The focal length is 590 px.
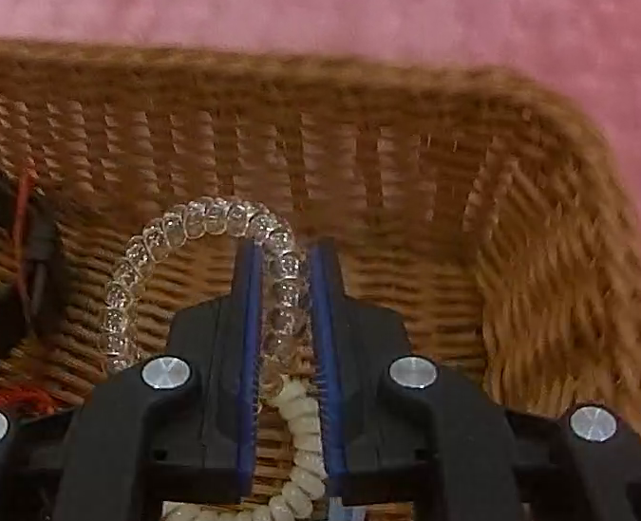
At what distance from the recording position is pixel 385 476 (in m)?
0.073

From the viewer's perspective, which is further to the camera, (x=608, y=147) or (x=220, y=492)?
(x=608, y=147)

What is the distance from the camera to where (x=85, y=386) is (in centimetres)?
16.3

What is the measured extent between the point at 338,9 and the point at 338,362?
0.769ft

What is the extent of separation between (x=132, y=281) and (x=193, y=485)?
0.236ft

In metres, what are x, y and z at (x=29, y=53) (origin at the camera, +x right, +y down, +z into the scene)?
(-0.097, -0.065, 0.169)

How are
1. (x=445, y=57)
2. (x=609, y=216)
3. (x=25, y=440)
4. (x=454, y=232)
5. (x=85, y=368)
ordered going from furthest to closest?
(x=445, y=57) > (x=454, y=232) > (x=85, y=368) > (x=609, y=216) > (x=25, y=440)

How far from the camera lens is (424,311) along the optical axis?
18.2 cm

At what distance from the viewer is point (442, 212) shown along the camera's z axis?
7.41 inches

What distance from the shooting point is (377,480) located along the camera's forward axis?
0.073 m

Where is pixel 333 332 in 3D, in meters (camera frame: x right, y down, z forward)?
(0.002, 0.012, 0.097)

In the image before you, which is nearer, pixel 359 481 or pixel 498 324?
pixel 359 481

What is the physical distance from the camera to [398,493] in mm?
75

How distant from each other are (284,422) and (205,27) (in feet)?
0.664

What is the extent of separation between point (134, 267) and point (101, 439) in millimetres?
71

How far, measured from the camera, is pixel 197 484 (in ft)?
0.236

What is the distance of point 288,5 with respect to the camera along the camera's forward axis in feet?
0.917

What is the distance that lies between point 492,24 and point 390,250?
0.154 m

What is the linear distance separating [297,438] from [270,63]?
0.354 ft

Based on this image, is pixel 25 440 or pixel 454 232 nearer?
pixel 25 440

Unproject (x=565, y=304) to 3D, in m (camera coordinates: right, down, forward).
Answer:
(0.065, 0.014, 0.147)

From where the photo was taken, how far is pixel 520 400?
0.154 m

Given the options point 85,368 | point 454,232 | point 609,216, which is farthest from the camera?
point 454,232
